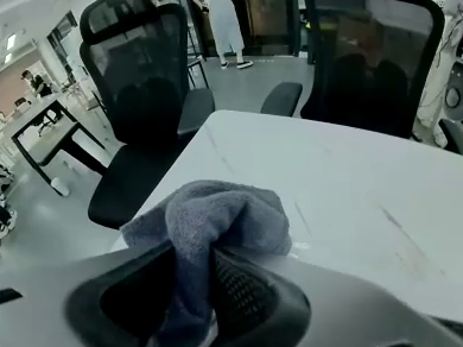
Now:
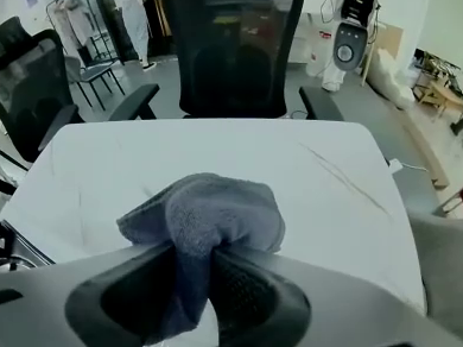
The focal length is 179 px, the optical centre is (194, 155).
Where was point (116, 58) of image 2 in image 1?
[199, 53]
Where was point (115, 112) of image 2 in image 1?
[266, 105]
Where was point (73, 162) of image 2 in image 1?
[261, 159]
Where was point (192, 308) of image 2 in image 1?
on the gripper
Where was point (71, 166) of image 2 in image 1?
[262, 165]
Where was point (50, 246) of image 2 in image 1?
hidden
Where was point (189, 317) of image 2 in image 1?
on the gripper
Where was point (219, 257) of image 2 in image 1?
on the gripper
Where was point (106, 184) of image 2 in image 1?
[333, 198]
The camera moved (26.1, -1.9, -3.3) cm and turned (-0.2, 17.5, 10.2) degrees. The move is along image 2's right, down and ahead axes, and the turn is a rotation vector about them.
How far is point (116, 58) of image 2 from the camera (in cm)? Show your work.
Same point in image 1: (199, 53)
Lens distortion: too large to triangulate
Estimated depth ≈ 291.4 cm
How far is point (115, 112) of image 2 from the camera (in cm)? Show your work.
Same point in image 1: (266, 105)
Lens distortion: too large to triangulate
Estimated depth ≈ 52.1 cm
